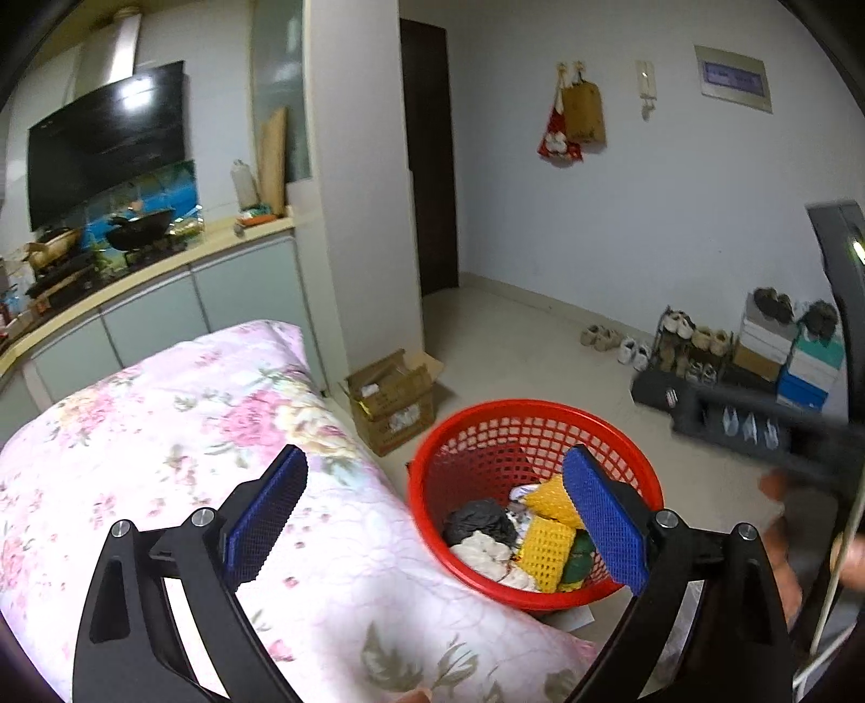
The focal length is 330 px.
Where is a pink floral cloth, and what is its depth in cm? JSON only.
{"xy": [356, 611], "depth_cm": 13.9}
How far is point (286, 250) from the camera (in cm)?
103.0
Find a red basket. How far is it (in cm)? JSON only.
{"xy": [493, 448], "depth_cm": 32.4}
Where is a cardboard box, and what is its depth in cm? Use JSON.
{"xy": [388, 393], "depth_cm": 104.1}
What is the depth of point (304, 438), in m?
0.259
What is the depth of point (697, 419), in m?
0.087
